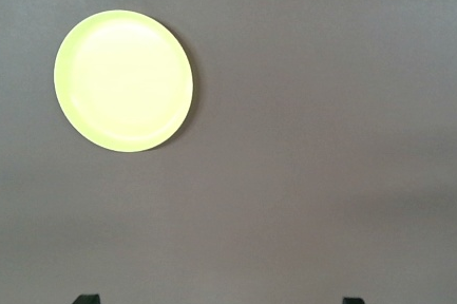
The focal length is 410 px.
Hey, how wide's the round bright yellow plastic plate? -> about 0.186 m
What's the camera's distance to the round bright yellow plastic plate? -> about 0.549 m
